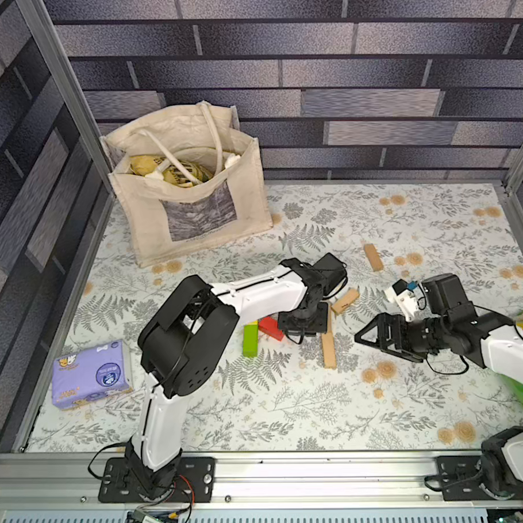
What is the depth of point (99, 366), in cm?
82.3
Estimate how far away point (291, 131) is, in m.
1.144
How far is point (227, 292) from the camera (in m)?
0.561
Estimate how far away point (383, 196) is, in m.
1.205
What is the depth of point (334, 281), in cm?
79.3
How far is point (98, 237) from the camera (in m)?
1.176
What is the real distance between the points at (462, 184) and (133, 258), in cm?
94.8
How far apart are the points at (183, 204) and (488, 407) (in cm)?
74.9
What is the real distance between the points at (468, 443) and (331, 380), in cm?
28.0
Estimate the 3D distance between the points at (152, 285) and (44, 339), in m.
0.254
